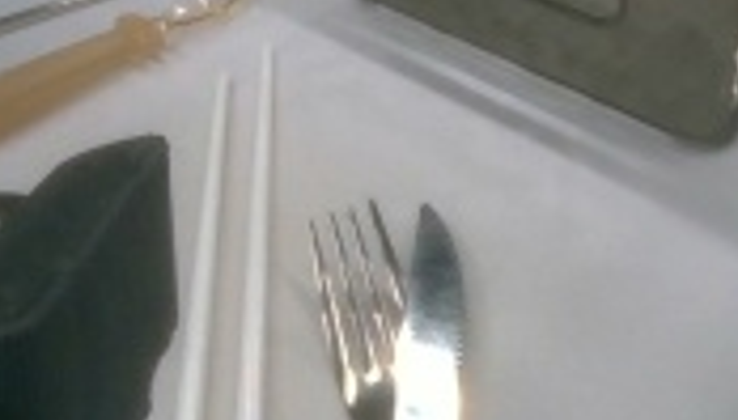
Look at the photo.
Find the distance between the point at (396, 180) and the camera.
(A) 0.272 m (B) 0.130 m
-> (A)
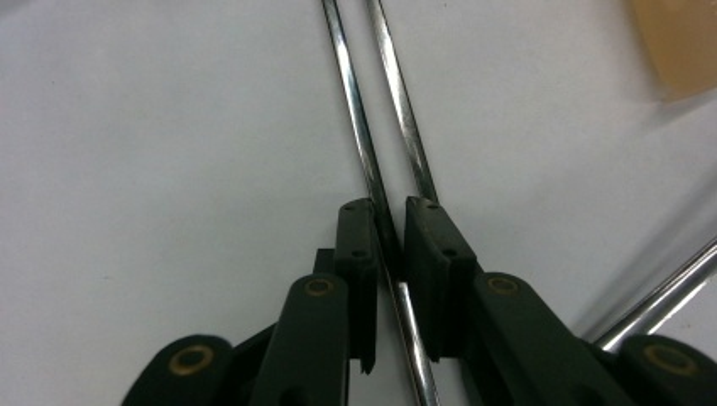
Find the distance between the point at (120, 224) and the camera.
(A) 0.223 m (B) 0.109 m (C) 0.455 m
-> (B)
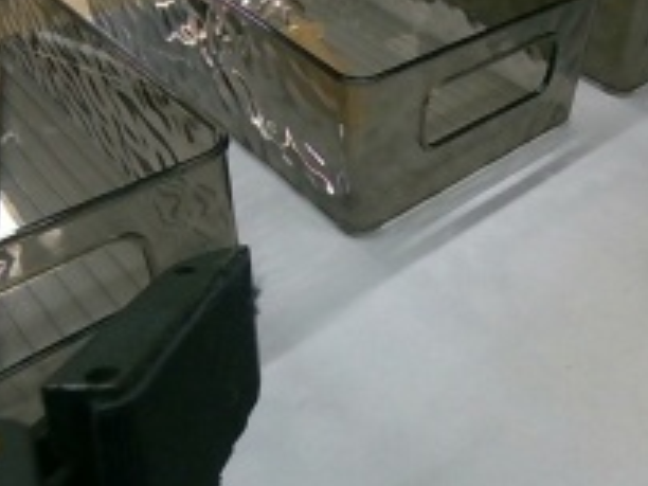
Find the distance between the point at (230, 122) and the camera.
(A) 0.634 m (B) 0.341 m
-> (B)
